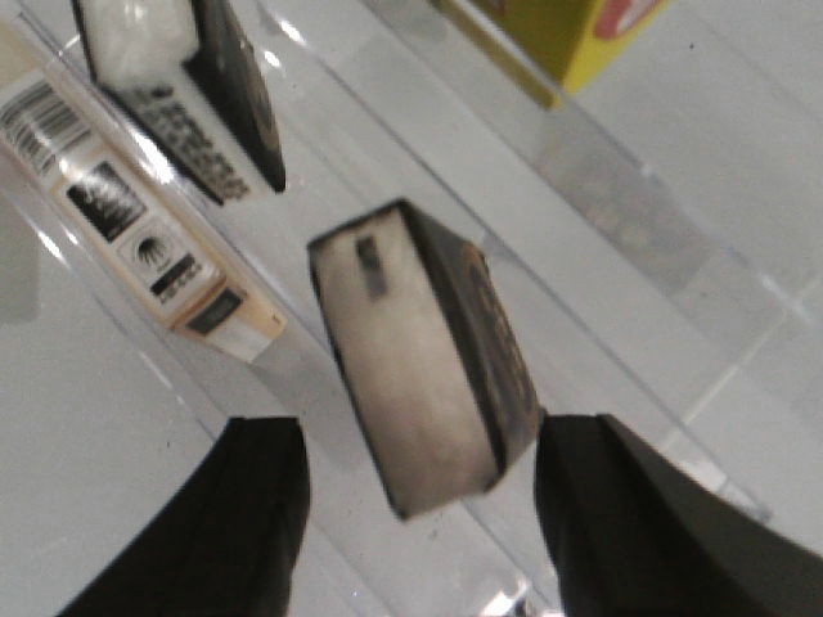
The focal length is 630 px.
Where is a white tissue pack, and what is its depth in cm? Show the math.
Position in the image: (405, 368)
Edge pixels: (371, 212), (480, 494)
Size in pixels = sqrt((480 - 371)^2 + (494 - 212)^2) = 302 px
True size ≈ 5.6 cm
Distance from the camera = focal length * true size / size in pixels = 630 * 5.6 / 302 = 11.7 cm
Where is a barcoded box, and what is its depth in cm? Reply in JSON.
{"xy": [142, 233], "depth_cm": 18.8}
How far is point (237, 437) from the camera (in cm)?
10.5
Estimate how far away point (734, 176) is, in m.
0.284
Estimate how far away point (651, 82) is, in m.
0.294
